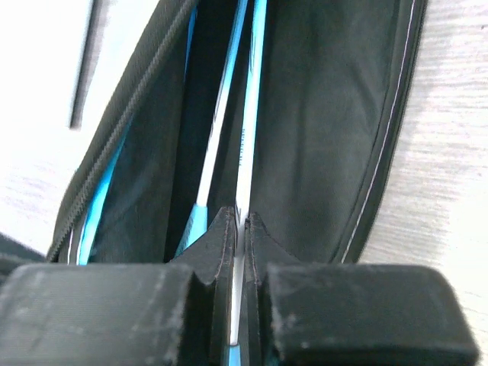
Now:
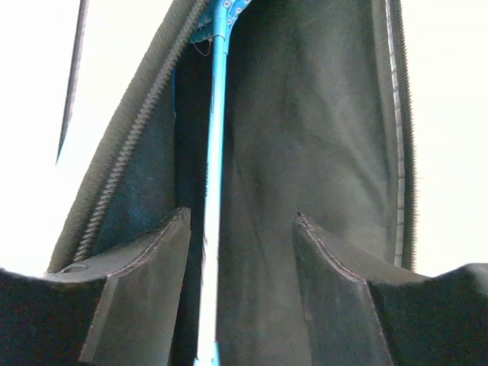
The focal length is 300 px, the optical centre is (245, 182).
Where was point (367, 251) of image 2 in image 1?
[353, 171]
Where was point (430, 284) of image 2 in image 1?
on the gripper
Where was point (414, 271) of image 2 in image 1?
[389, 191]
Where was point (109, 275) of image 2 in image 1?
on the gripper
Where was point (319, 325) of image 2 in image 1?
on the gripper
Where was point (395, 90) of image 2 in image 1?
[410, 26]
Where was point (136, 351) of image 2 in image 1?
on the gripper
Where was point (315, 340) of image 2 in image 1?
on the gripper
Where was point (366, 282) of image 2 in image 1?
on the gripper
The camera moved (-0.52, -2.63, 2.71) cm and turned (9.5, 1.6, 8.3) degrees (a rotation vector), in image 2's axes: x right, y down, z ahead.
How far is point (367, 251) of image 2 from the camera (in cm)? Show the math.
Same point in image 1: (353, 171)
Lens distortion: small
Corrected for the turn = (353, 171) rotated by (-9.5, -1.6, -8.3) degrees = (345, 206)
Shift in y = 206 - 251 = -45 px
Pixels from centre = 206 - 182 = 24 px
Depth = (focal length × move down - pixels from centre × move ahead) / shift = (300 × (-2.63) - 24 × 2.71) / (-45) = (-789 - 65.04) / (-45) = -854.04 / (-45) = 19.0 cm
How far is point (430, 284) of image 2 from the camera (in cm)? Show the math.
Same point in image 1: it moves with the camera, so can't triangulate
Estimated depth ≈ 4.1 cm
